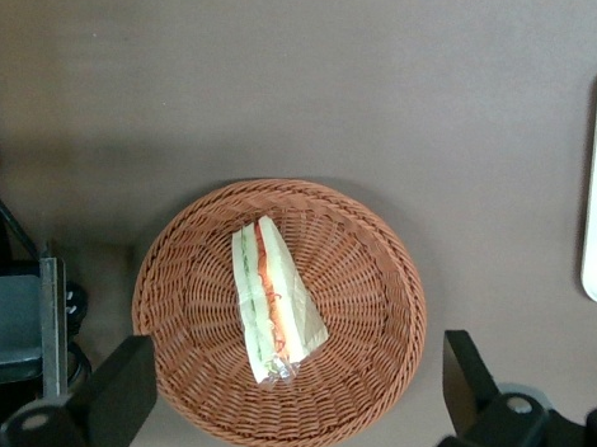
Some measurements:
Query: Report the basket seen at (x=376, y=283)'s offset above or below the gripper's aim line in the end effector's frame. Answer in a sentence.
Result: Move 122 millimeters down.
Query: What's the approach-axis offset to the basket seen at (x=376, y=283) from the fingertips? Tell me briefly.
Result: Around 347 millimeters forward.
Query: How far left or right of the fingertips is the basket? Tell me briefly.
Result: About 24 millimeters to the right.
